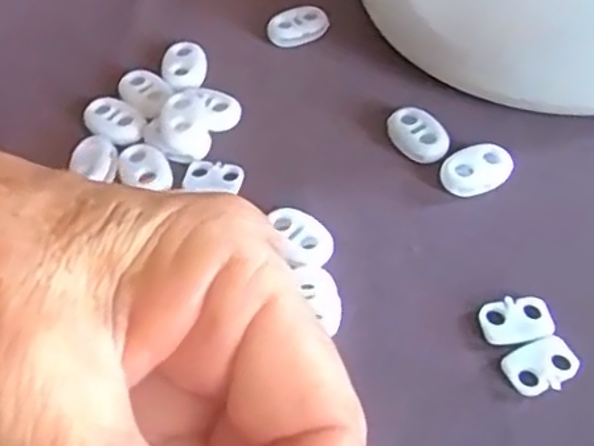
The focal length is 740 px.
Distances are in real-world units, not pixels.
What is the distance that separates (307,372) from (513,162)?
0.408 feet

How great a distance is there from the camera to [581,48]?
20.9cm

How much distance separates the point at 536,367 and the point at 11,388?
0.423 ft

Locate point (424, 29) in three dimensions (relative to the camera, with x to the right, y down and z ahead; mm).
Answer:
(40, -61, 234)

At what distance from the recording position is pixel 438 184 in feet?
0.75

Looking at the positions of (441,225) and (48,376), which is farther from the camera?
(441,225)

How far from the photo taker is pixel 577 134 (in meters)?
0.24

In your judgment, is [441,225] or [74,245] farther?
[441,225]

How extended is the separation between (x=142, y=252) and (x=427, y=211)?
113 millimetres

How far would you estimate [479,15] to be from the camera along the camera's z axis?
21.2cm

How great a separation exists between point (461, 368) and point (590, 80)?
0.10m

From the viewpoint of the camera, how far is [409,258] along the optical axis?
0.21 meters

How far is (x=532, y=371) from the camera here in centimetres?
18.7

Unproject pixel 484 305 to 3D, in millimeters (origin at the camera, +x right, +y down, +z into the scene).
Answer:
(51, 22, 200)

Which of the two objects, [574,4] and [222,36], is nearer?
[574,4]

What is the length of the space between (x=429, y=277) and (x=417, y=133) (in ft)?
0.16

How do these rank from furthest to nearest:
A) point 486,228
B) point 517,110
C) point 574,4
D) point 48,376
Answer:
point 517,110, point 486,228, point 574,4, point 48,376

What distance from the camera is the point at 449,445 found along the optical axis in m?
0.18

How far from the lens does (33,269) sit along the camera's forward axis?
4.96 inches

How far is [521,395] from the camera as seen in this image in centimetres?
18.5

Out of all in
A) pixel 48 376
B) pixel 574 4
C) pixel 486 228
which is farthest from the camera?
pixel 486 228

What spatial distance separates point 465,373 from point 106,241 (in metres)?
0.10

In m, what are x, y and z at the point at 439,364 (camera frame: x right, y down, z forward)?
(0.037, 0.037, 0.193)
